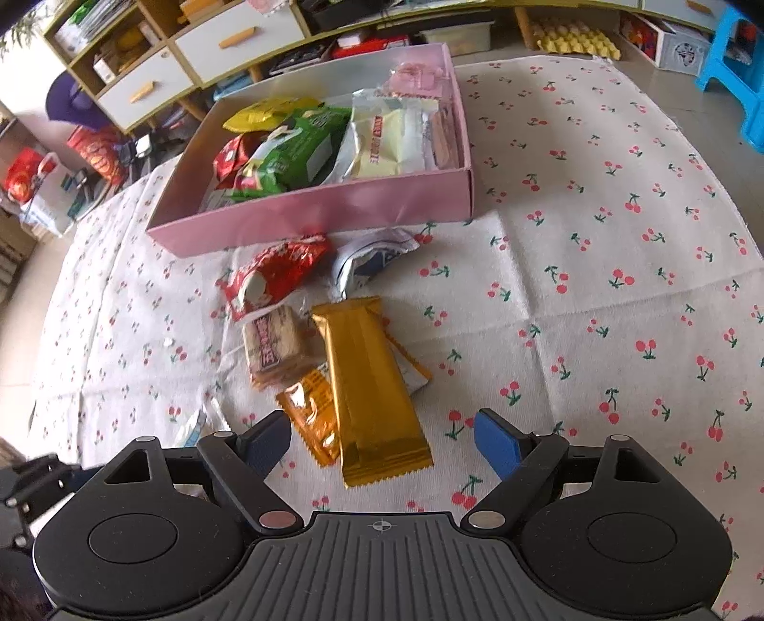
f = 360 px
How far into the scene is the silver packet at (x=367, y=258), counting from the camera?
20.4 centimetres.
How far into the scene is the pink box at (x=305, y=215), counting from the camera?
22.0 centimetres.
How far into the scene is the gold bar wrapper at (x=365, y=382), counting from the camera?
16.7 centimetres.
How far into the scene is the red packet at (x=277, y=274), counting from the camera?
21.0 centimetres.
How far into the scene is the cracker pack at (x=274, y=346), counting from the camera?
19.3 centimetres.
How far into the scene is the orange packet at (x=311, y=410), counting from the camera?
18.4 centimetres.
